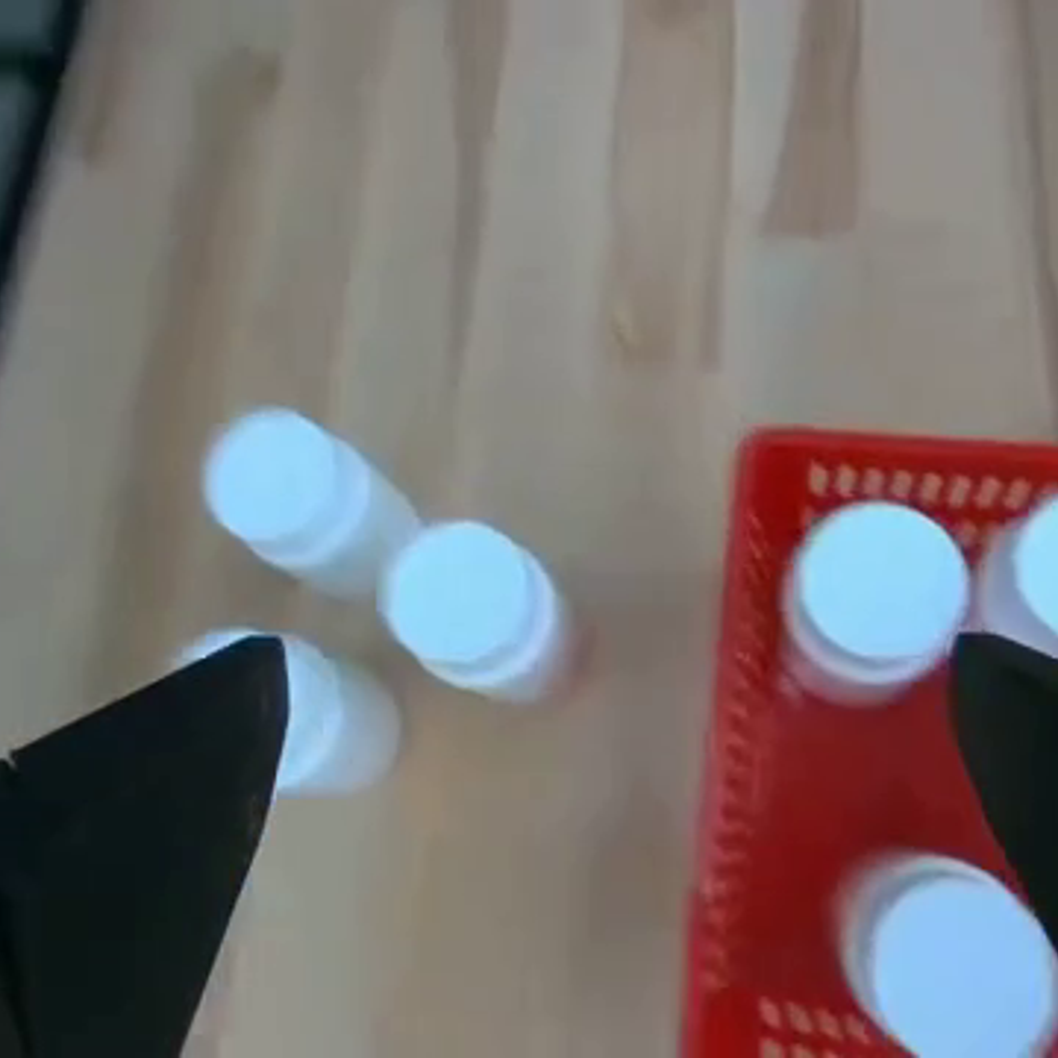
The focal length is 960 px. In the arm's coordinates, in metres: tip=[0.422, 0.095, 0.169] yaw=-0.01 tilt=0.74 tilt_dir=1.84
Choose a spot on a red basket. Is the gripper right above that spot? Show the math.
Red basket: pixel (836, 783)
Going straight down, the gripper lands at: (736, 781)
Error right in the picture ≈ 0.025 m
Error up in the picture ≈ 0.002 m
Picture right, in the arm's axes = (cos(yaw), sin(yaw)) = (cos(-0.01), sin(-0.01)) = (1.000, -0.010)
Picture up, in the arm's axes = (-sin(yaw), cos(yaw)) = (0.010, 1.000)
Move = error right × picture right + error up × picture up = 0.025 × (1.000, -0.010) + 0.002 × (0.010, 1.000) = (0.025, 0.002) m
Goal = tip + move = (0.422, 0.095) + (0.025, 0.002) = (0.447, 0.097) m
Distance to move = √(0.025² + 0.002²) = 0.025 m
Lined up (within 0.02 m)? 0.025 ≥ 0.02, so no
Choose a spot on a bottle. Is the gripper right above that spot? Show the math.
Bottle: pixel (301, 498)
Going straight down, the gripper lands at: (736, 781)
Error right in the picture ≈ -0.103 m
Error up in the picture ≈ 0.069 m
Picture right, in the arm's axes = (cos(yaw), sin(yaw)) = (cos(-0.01), sin(-0.01)) = (1.000, -0.010)
Picture up, in the arm's axes = (-sin(yaw), cos(yaw)) = (0.010, 1.000)
Move = error right × picture right + error up × picture up = -0.103 × (1.000, -0.010) + 0.069 × (0.010, 1.000) = (-0.102, 0.070) m
Goal = tip + move = (0.422, 0.095) + (-0.102, 0.070) = (0.320, 0.165) m
Distance to move = √((-0.102)² + 0.070²) = 0.124 m
Lined up (within 0.02 m)? 0.124 ≥ 0.02, so no
